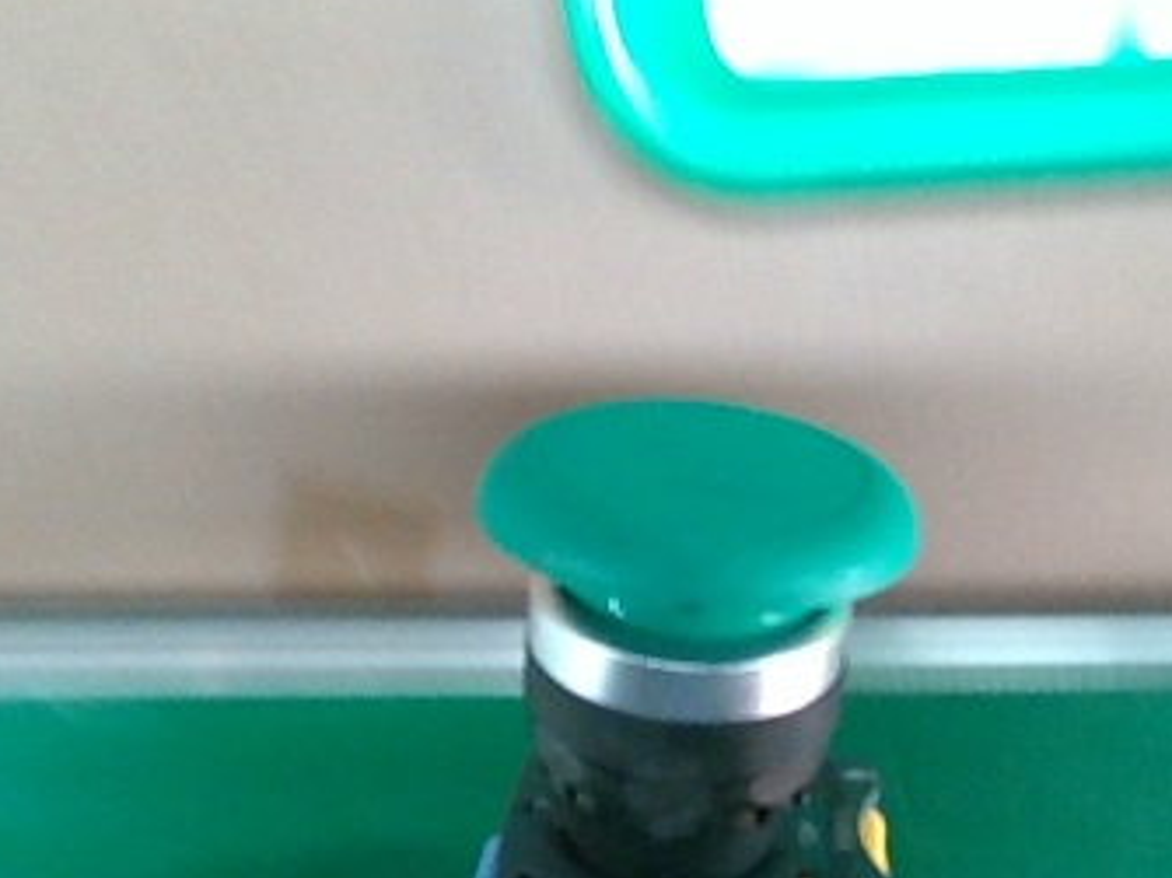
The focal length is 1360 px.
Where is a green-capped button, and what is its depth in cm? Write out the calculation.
Position in the image: (694, 522)
Endpoints: (482, 512), (914, 548)
Size in pixels = sqrt((914 - 482)**2 + (548 - 512)**2) = 433 px
Actual size ~ 4.0 cm
Depth = focal length * actual size / size in pixels = 1360 * 4.0 / 433 = 12.6 cm
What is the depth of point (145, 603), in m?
0.251
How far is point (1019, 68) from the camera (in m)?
0.234
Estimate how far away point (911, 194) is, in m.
0.237
